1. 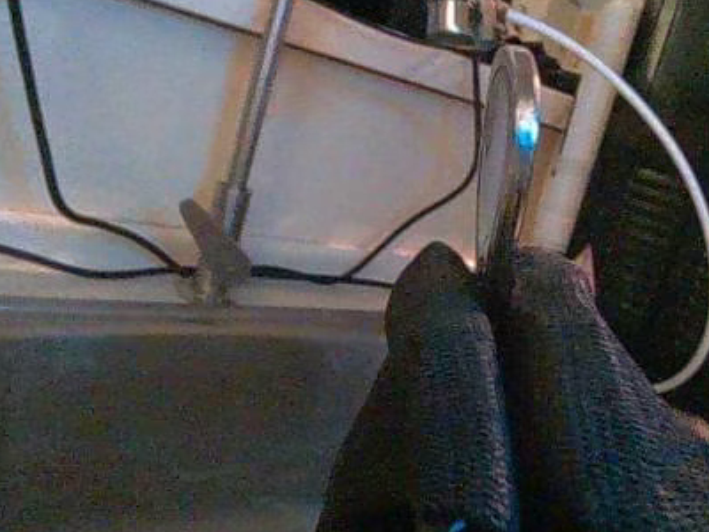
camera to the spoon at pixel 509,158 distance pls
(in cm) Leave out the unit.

8

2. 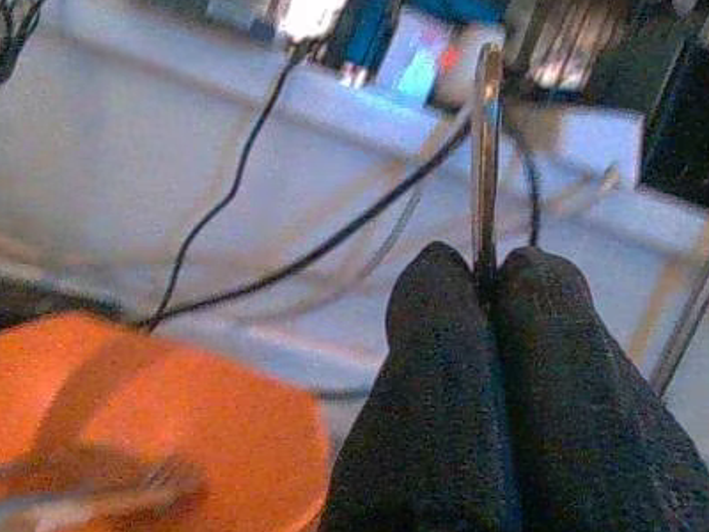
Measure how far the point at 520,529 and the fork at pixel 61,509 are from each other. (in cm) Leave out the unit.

24

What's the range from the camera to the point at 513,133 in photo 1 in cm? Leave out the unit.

8

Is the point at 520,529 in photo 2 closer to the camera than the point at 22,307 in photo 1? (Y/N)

Y.

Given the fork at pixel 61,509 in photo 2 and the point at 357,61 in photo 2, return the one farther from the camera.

point at 357,61 in photo 2

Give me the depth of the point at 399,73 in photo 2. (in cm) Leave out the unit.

54

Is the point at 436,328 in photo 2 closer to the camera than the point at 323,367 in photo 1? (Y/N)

Y.

